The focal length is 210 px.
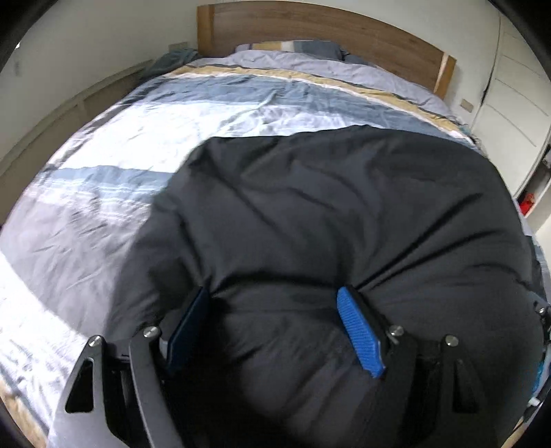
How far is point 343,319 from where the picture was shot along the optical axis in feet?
0.329

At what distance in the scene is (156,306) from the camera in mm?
102

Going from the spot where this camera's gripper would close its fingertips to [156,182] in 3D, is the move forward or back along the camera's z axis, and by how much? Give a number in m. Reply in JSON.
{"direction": "forward", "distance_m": 0.133}

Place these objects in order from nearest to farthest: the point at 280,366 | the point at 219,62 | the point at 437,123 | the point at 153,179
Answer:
1. the point at 280,366
2. the point at 153,179
3. the point at 437,123
4. the point at 219,62

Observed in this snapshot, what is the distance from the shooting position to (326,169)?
14.5 cm

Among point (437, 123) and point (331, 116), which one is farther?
point (437, 123)

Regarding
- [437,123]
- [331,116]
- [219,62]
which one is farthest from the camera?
[219,62]

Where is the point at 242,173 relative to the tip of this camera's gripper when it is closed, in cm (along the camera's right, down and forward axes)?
(-2.2, -8.1, 2.6)

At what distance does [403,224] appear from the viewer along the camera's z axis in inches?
4.54

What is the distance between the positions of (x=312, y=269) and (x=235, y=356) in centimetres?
6.4

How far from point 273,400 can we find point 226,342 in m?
0.040

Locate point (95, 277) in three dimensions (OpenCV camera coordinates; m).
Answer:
(-0.198, 0.049, 0.171)

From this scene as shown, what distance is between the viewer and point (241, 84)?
57.9cm

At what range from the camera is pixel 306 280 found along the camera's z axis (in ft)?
0.386

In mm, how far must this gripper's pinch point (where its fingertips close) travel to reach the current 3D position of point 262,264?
22

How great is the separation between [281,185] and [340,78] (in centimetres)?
104.5

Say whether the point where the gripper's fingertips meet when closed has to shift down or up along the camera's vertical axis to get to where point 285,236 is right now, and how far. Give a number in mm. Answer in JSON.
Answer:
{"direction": "up", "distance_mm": 33}

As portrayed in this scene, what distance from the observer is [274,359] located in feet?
0.306

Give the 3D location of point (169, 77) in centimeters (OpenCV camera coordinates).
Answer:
(-46.1, -70.3, 67.8)

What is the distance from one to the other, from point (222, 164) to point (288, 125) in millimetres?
284

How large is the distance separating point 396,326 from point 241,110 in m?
0.488

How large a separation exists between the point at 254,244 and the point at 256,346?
5.8cm

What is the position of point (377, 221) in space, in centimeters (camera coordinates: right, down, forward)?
(6.6, -0.8, 12.2)

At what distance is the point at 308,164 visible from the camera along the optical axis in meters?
0.149

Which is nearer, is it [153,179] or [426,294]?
[426,294]

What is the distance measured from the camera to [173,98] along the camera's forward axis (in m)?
0.497

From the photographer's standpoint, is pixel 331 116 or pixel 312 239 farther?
pixel 331 116
